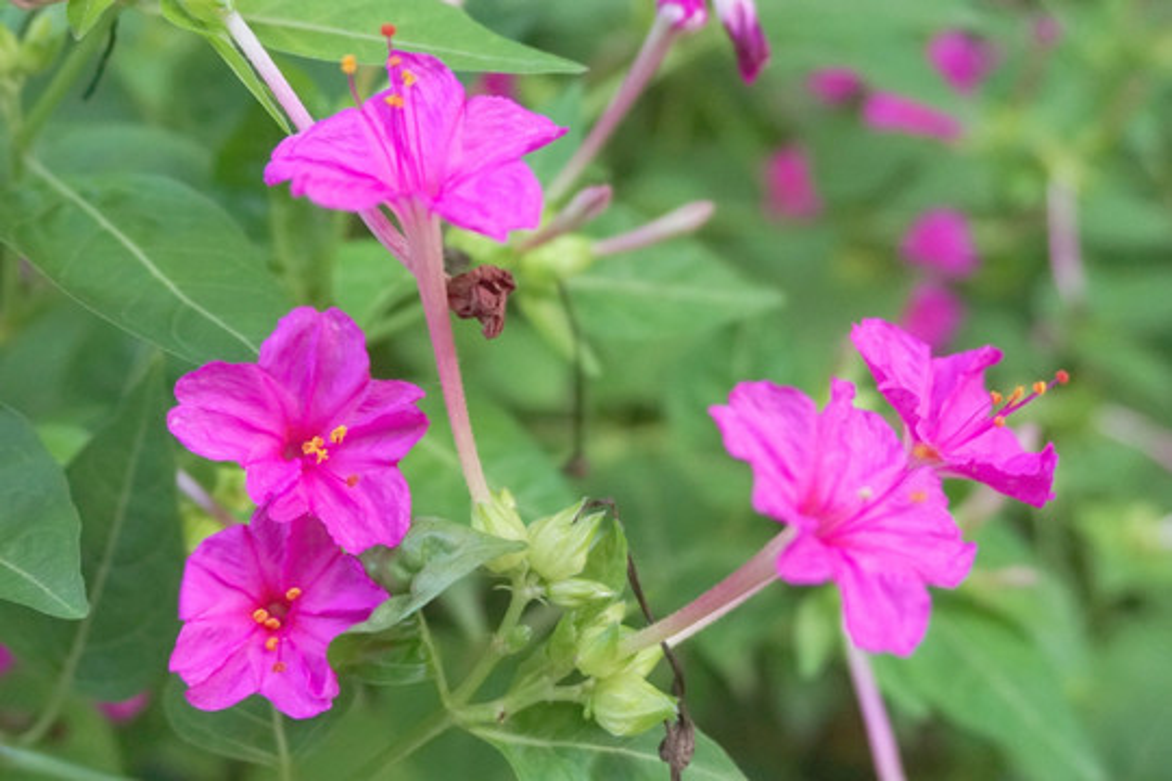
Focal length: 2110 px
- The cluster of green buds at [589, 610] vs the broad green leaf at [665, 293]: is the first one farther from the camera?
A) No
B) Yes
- A)
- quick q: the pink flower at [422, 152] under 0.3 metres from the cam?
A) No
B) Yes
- B)
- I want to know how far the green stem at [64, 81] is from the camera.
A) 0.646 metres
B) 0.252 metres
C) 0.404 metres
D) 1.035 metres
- B)
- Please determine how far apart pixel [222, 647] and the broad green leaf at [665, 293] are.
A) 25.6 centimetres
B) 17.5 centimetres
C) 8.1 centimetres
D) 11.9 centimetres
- D)
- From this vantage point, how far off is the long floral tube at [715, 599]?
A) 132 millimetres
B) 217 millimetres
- B)
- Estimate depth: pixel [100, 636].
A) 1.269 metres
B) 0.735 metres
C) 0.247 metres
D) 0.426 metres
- C)
